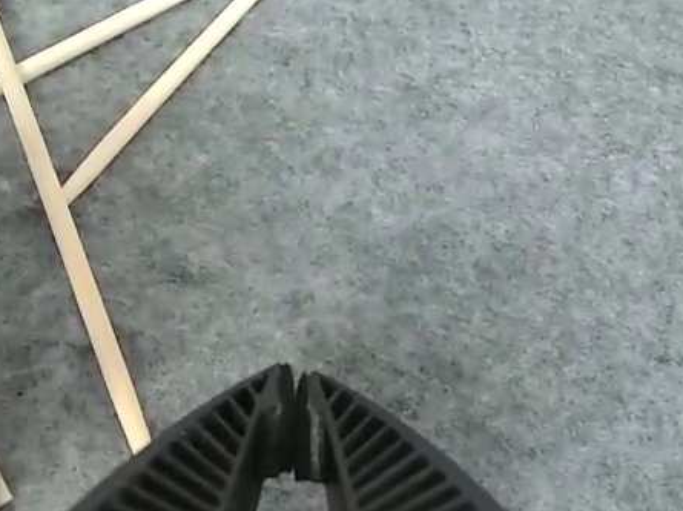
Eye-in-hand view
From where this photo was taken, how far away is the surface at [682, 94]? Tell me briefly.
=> The distance between the lens and the surface at [682, 94] is 249 mm.
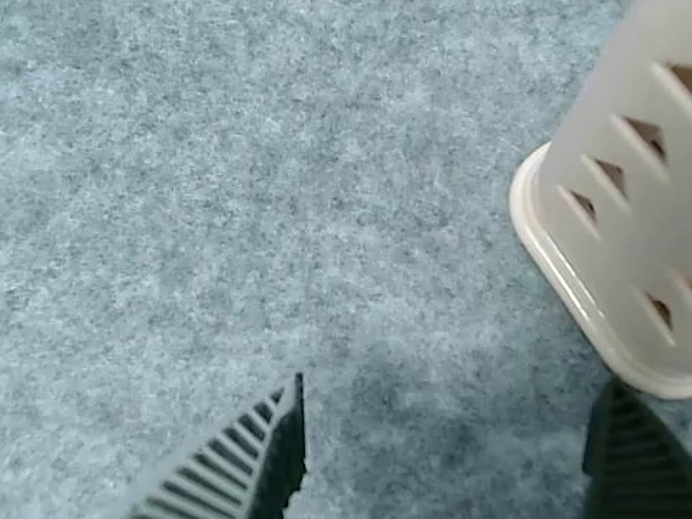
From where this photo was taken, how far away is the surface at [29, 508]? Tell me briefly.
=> The distance between the lens and the surface at [29, 508] is 136 mm.
